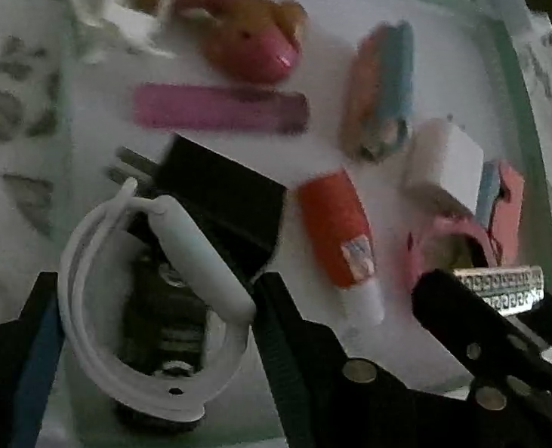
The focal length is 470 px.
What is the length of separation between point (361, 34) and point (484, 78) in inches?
4.57

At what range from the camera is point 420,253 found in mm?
231

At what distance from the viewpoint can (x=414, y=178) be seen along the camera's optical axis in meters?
0.239

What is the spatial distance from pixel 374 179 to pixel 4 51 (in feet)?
0.632

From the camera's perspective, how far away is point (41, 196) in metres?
0.170

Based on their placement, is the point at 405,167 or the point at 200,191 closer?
the point at 200,191

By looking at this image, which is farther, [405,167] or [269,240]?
[405,167]

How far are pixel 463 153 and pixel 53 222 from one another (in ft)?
0.683

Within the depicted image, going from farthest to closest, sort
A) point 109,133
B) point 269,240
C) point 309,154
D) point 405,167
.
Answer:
point 405,167 > point 309,154 > point 109,133 > point 269,240

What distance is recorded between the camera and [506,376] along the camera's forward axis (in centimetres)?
10.9

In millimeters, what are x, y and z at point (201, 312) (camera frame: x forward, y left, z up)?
(167, 26, -33)

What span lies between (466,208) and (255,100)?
0.412ft

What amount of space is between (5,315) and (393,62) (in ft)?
0.679

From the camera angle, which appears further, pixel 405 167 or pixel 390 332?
pixel 405 167

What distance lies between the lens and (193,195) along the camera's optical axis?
0.161 meters

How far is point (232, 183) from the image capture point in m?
0.170

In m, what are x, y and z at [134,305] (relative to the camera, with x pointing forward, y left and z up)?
(0.165, 0.051, -0.031)

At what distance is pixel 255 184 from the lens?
173 millimetres

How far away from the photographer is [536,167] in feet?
0.935

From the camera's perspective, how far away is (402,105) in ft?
0.671

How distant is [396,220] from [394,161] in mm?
33

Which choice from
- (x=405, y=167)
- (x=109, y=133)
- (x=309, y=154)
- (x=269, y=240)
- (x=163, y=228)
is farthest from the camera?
(x=405, y=167)

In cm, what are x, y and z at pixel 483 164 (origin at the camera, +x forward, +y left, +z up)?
(26.8, -13.1, 3.2)
